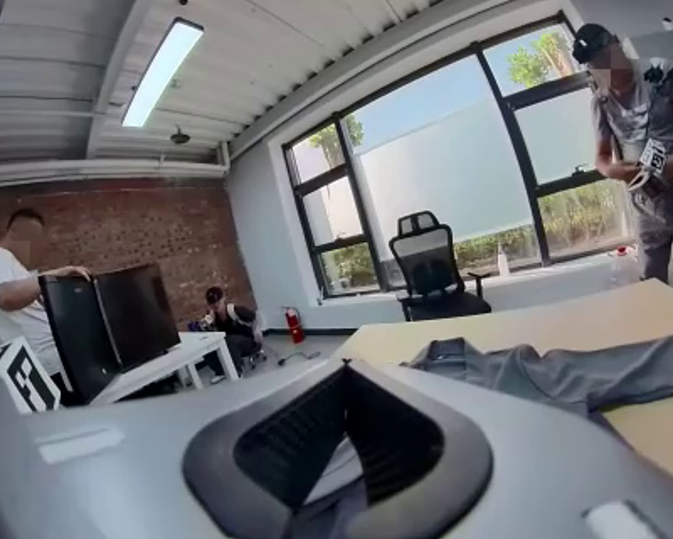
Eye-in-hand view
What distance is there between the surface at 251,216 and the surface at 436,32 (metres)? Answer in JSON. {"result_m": 3.07}
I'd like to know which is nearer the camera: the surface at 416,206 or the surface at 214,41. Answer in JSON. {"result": "surface at 214,41"}
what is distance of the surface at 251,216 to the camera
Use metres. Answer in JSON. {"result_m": 3.41}
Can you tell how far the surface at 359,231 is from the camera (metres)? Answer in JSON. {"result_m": 2.89}
